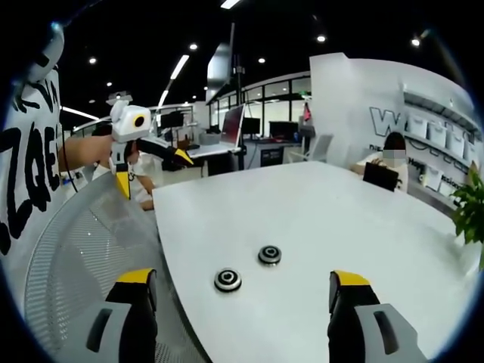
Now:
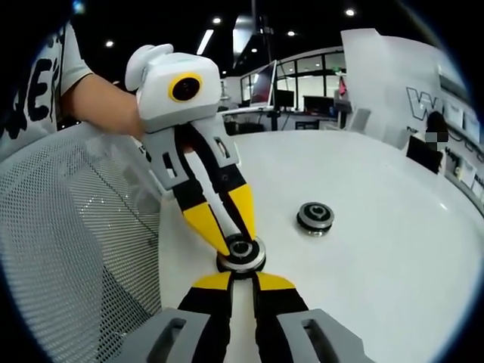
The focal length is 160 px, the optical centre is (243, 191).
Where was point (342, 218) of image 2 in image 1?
[289, 253]
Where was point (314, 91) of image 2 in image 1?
[279, 116]
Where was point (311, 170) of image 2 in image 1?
[270, 214]
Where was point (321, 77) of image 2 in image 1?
[287, 102]
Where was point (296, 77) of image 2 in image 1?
[263, 102]
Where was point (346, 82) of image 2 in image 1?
[311, 107]
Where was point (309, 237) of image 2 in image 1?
[266, 267]
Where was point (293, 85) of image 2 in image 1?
[260, 111]
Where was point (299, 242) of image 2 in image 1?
[259, 271]
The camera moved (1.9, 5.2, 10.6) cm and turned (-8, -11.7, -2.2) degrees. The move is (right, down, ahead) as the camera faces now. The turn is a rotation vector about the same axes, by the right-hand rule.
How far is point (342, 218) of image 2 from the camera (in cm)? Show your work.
Same point in image 1: (289, 253)
Lens distortion: too large to triangulate
Depth by eye ≈ 17.9 cm
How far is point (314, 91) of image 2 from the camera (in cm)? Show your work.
Same point in image 1: (279, 116)
Lens distortion: too large to triangulate
Depth by eye ≈ 292.7 cm
